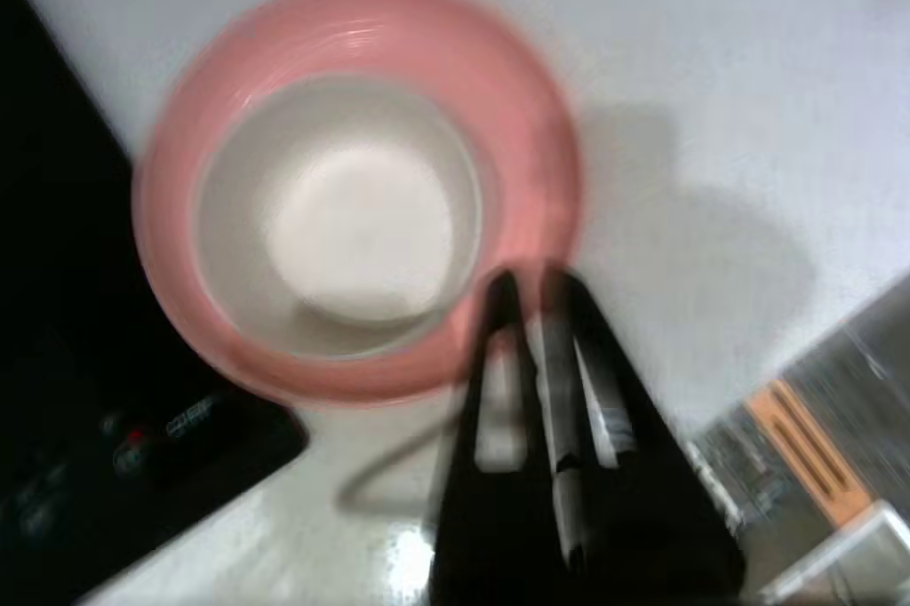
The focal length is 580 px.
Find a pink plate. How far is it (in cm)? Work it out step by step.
Position in the image: (195, 160)
Endpoints: (203, 356), (508, 28)
Size in the image = √((508 - 203)² + (356 - 28)²) = 448 px
True size ≈ 20.2 cm
Depth = focal length · true size / size in the image = 580 · 20.2 / 448 = 26.2 cm
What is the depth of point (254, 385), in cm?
25.1
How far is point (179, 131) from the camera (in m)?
0.263
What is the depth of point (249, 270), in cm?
27.3
